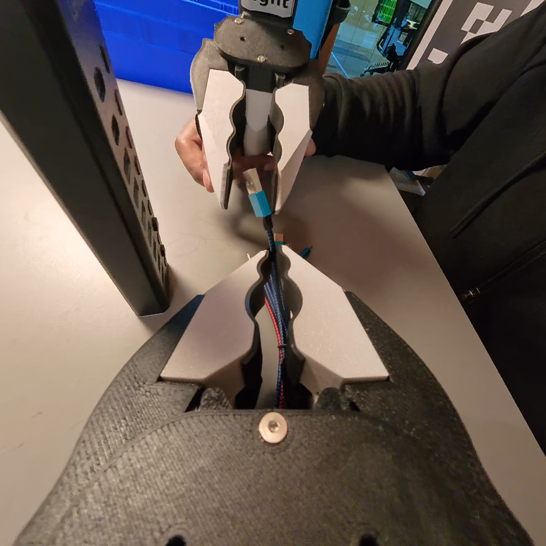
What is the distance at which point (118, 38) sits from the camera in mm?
306

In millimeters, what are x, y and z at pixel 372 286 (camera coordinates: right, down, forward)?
(100, 13, 230)

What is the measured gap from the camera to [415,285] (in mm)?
243

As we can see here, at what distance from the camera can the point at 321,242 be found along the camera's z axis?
24.8cm

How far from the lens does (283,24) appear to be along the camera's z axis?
0.591 ft

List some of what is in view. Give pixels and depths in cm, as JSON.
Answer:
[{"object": "blue bin", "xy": [162, 38], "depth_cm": 30.9}, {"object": "teal USB-A plug", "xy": [256, 192], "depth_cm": 14.2}, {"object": "beige table", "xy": [59, 325], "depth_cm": 15.2}]

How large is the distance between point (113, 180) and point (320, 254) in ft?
0.62

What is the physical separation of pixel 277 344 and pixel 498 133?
335 millimetres

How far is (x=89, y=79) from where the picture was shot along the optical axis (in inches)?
2.46

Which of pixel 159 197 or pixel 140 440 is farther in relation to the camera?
pixel 159 197

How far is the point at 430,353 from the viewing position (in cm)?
20.1

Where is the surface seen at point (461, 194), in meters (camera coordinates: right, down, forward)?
(0.241, -0.101, 0.293)

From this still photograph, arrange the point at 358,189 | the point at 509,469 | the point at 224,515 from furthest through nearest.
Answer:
the point at 358,189 → the point at 509,469 → the point at 224,515

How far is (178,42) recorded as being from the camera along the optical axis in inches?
12.33

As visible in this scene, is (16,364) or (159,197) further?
(159,197)

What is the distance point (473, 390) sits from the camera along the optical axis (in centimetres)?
19.1

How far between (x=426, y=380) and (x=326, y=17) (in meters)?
0.91

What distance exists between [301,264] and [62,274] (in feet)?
0.59
